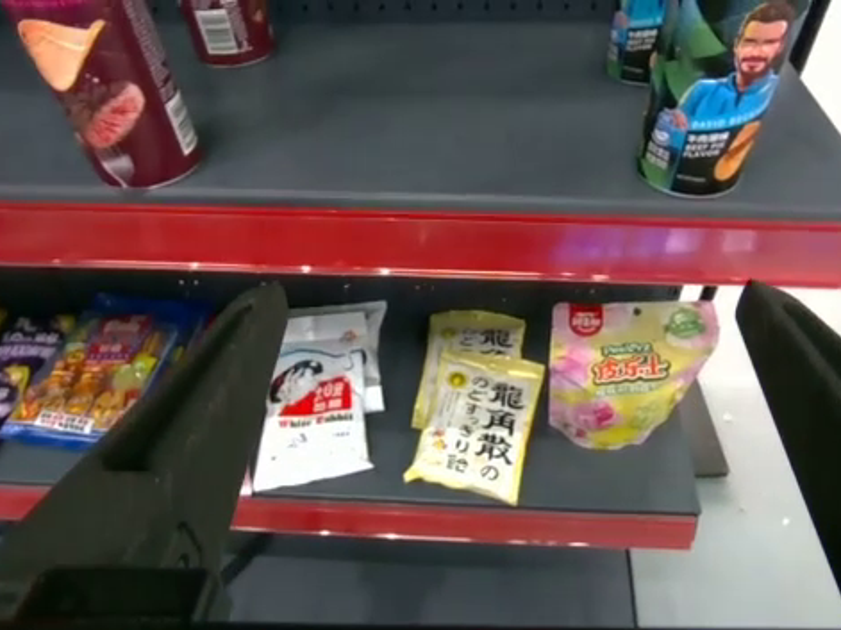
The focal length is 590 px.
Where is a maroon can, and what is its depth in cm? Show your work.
Position in the image: (229, 25)
Opposite edges: (191, 33), (272, 33)
Span in pixels = 272 − 191 = 81 px
Actual span ≈ 6.4 cm
Distance = focal length × actual span / span in pixels = 590 × 6.4 / 81 = 46.6 cm
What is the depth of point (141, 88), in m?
0.33
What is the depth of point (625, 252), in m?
0.36
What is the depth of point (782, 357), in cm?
11.2
